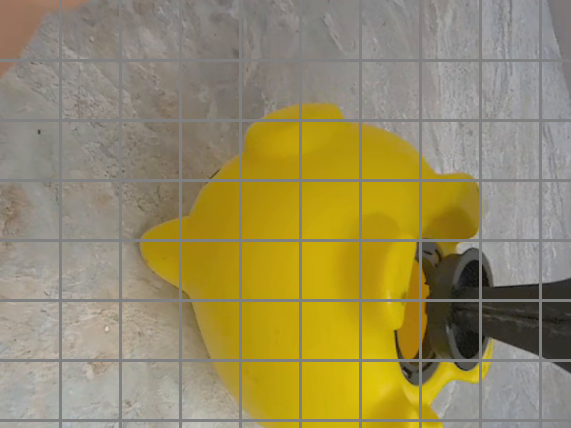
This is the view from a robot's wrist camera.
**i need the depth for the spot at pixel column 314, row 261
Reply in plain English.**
18.6 centimetres, roughly.

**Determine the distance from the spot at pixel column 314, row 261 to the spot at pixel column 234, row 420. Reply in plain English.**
Close to 9.7 centimetres.

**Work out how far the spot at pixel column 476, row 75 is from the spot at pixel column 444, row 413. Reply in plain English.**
Roughly 23.3 centimetres.

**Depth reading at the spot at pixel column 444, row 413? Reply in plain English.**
35.6 centimetres or so.

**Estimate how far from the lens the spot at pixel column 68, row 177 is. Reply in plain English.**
About 21.1 centimetres.

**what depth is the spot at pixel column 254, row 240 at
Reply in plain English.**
I'd estimate 19.2 centimetres.

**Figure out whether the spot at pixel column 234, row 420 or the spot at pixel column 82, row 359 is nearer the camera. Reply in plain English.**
Going with the spot at pixel column 82, row 359.

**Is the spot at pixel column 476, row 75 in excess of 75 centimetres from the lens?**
nope

